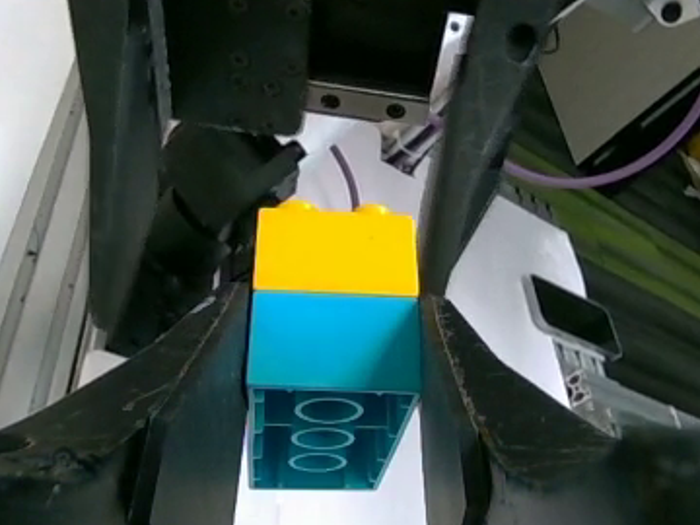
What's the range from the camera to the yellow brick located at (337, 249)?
Maybe 14.8 centimeters.
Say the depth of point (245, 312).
14.0 centimeters.
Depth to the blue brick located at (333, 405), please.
I'd estimate 15.3 centimeters.
